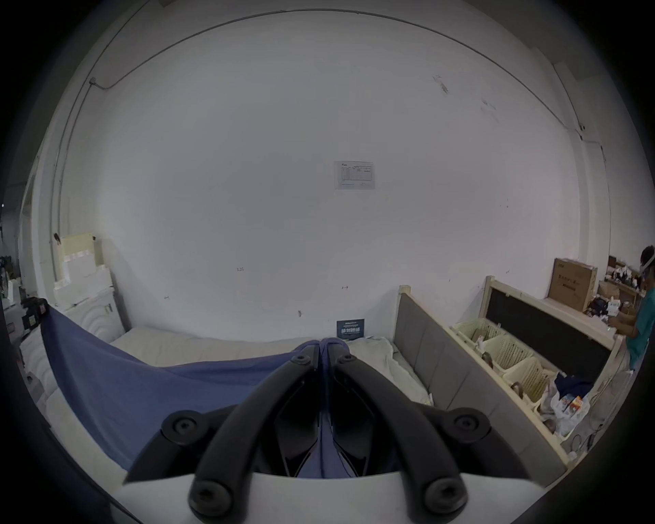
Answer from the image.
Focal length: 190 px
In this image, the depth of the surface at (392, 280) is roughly 1.128 m.
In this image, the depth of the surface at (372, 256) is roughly 1.089 m.
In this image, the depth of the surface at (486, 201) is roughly 1.058 m.
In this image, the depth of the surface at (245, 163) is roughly 0.929 m.
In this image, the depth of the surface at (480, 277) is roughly 1.182 m.
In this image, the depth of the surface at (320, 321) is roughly 1.145 m.
